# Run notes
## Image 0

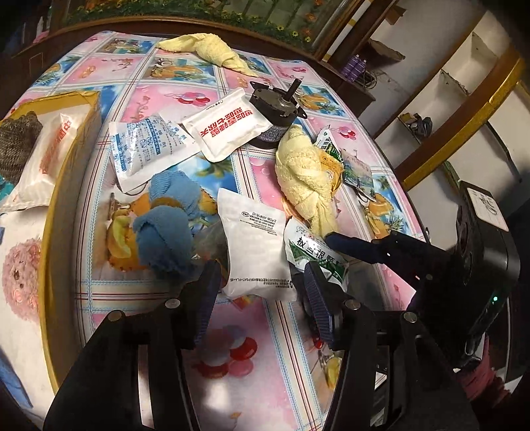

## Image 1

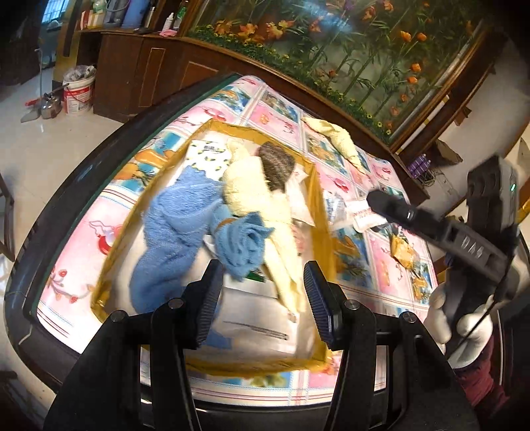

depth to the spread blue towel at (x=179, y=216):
140mm
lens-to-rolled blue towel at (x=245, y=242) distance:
152mm
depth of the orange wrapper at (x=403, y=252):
364mm
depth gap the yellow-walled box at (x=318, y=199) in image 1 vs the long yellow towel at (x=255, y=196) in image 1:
75mm
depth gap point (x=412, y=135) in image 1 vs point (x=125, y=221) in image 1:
1207mm
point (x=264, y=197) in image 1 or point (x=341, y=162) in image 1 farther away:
Point (x=341, y=162) in image 1
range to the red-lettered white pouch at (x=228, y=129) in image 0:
191mm
